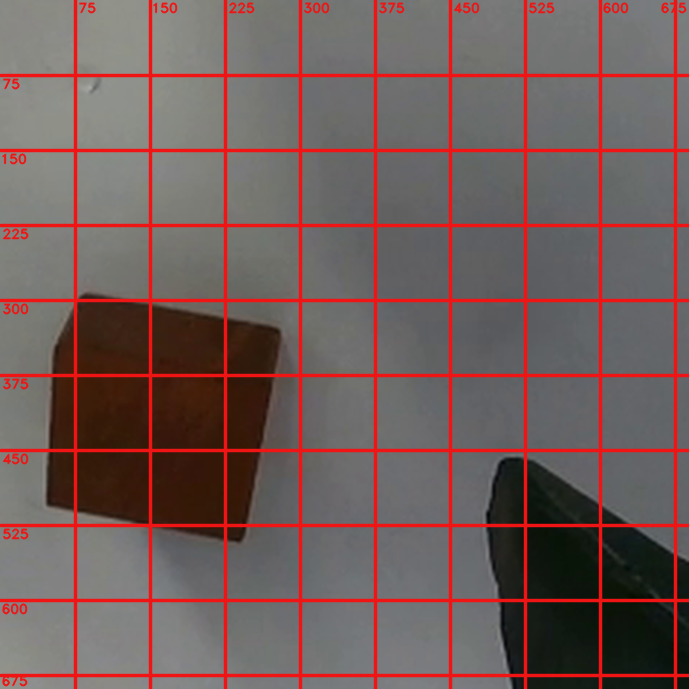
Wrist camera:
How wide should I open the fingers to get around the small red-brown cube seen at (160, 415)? 0.03 m.
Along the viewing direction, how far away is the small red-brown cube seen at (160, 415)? 0.16 m.
